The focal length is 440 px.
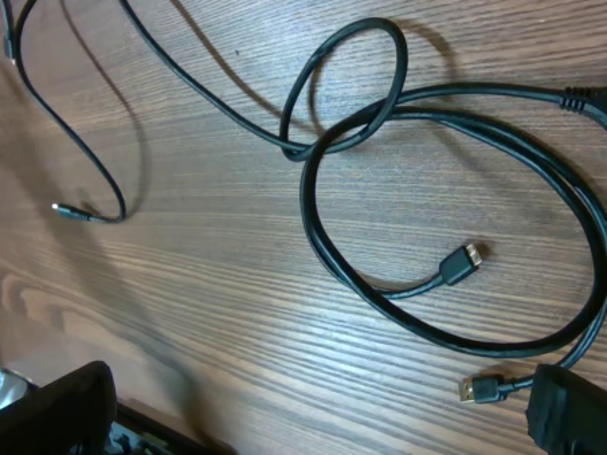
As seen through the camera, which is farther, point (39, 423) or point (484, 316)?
point (484, 316)

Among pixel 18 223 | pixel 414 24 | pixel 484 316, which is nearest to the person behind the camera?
pixel 414 24

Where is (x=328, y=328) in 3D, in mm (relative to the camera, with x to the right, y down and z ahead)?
(19, 75, 324)

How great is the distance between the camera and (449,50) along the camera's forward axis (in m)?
0.218

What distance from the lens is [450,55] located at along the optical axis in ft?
0.718

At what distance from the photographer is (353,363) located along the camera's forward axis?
1.048 ft

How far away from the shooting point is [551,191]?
8.17 inches

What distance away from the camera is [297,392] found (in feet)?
1.205

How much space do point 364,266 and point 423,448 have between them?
0.456ft

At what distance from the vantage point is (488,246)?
23.5 cm

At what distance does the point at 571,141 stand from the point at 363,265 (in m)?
0.142

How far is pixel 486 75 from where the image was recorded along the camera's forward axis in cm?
21.1

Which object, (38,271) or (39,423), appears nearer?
(39,423)

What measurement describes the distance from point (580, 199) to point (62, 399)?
21.3 cm

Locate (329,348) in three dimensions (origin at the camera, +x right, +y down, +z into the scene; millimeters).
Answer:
(20, 92, 330)

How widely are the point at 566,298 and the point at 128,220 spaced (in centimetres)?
39.1

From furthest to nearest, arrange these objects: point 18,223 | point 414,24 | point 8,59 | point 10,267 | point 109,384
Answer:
point 10,267, point 18,223, point 8,59, point 414,24, point 109,384

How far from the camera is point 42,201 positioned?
560 millimetres

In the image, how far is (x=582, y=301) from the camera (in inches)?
8.35

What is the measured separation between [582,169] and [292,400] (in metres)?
0.288

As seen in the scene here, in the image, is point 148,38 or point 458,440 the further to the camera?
point 148,38

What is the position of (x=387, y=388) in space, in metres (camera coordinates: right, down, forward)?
(0.060, 0.115, 0.306)

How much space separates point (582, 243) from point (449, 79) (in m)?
0.106
